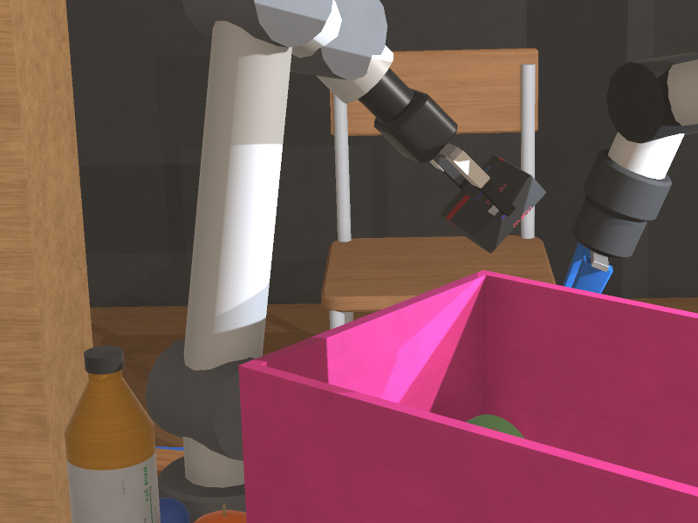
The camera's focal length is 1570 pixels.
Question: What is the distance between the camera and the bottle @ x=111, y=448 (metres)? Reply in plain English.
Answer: From the viewpoint of this photo, the bottle @ x=111, y=448 is 1.20 m away.

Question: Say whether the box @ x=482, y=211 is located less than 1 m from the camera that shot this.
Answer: No

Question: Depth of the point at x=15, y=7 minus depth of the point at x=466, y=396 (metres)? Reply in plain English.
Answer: The range offset of the point at x=15, y=7 beyond the point at x=466, y=396 is 1.16 m.

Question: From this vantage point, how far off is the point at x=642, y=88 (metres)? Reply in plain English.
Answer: From the lens, the point at x=642, y=88 is about 1.41 m away.

